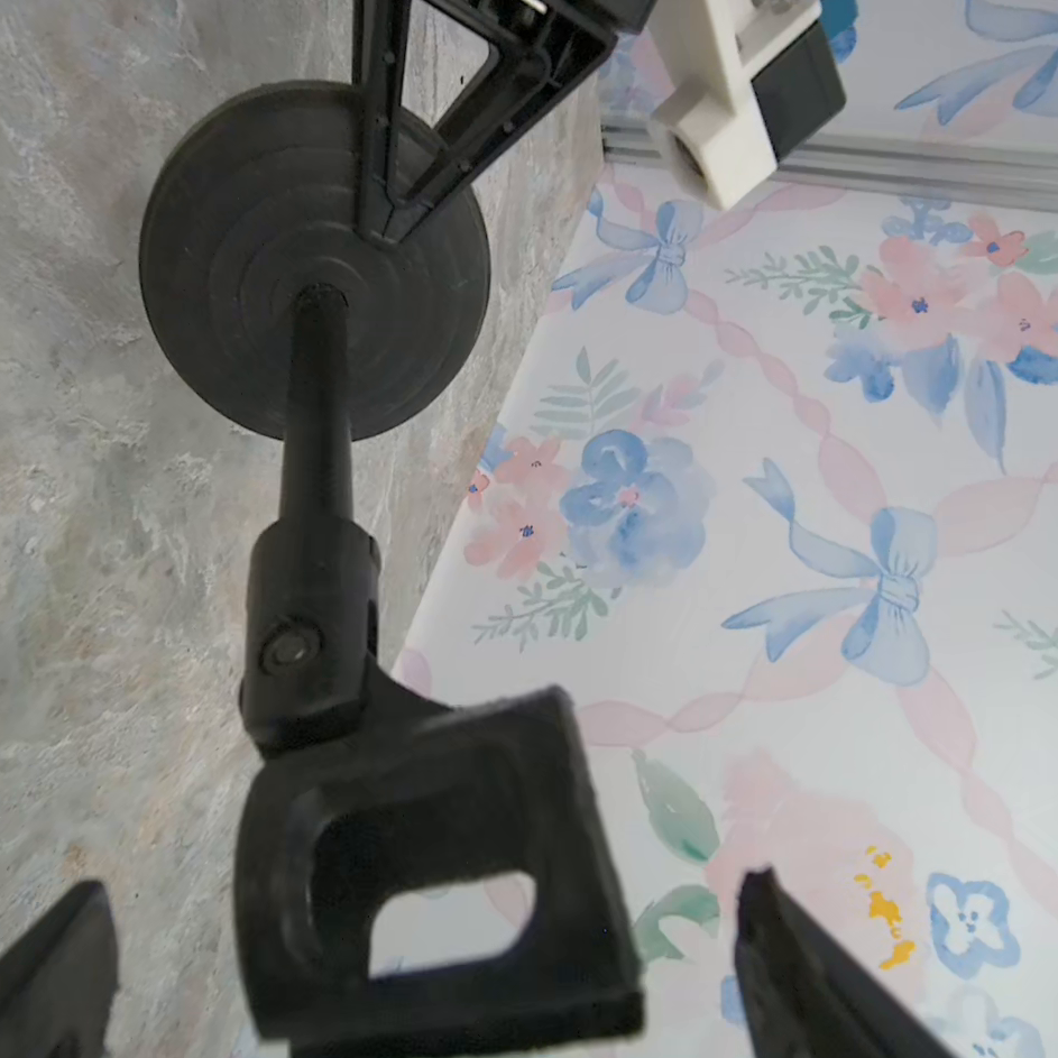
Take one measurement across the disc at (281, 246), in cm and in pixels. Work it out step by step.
Physical size ~ 10.6 cm
Endpoints: (172, 152), (444, 385)
Size in the image = sqrt((444 - 172)**2 + (385 - 152)**2) = 358 px
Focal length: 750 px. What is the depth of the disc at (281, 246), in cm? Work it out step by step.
Distance = focal length * physical size / size in the image = 750 * 10.6 / 358 = 22.2 cm
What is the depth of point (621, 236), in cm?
82.4
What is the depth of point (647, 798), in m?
0.612
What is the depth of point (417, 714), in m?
0.108
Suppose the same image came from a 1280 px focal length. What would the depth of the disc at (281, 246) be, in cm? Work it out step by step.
Distance = focal length * physical size / size in the image = 1280 * 10.6 / 358 = 37.9 cm
